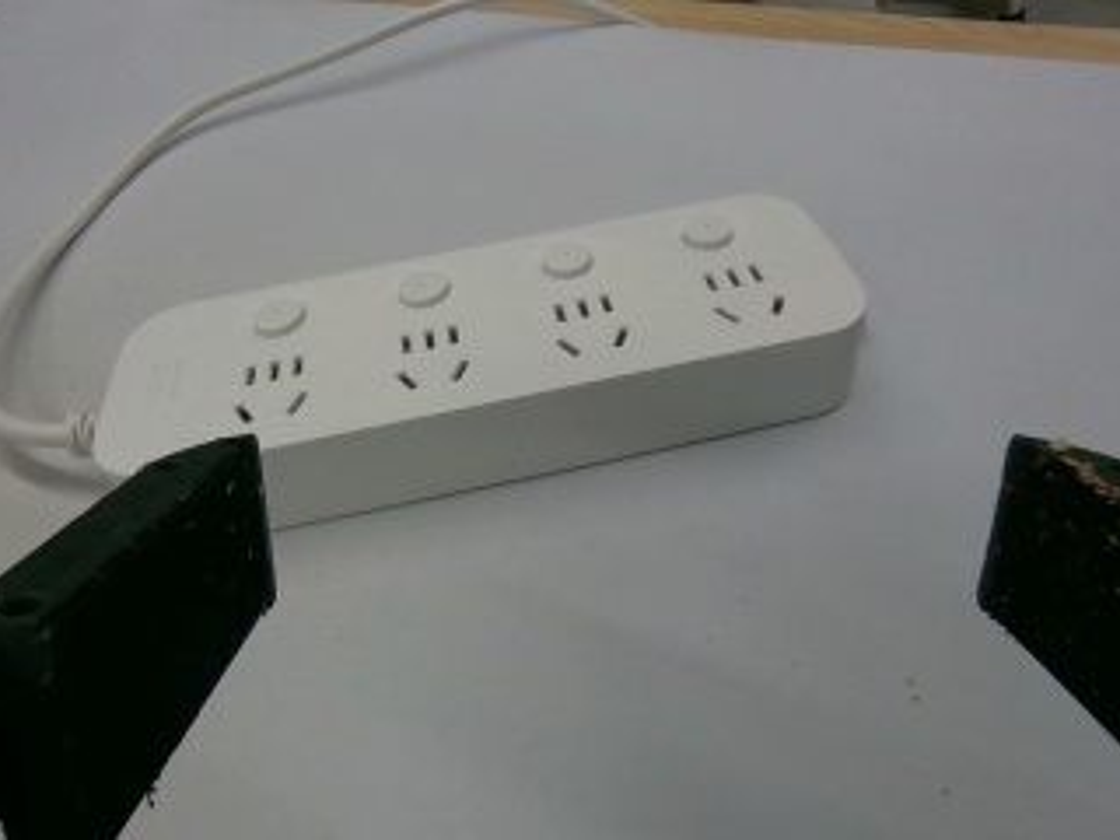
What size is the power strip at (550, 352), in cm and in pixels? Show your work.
True size: about 19.7 cm
Opposite edges: (97, 443), (862, 290)
Size in the image = sqrt((862 - 97)^2 + (443 - 290)^2) = 780 px
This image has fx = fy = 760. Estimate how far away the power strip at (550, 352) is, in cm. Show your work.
Depth = focal length * true size / size in the image = 760 * 19.7 / 780 = 19.2 cm
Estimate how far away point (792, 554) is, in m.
0.180
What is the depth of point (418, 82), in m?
0.385
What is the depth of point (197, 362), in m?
0.204
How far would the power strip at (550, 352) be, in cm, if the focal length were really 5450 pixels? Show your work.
Depth = focal length * true size / size in the image = 5450 * 19.7 / 780 = 137.6 cm
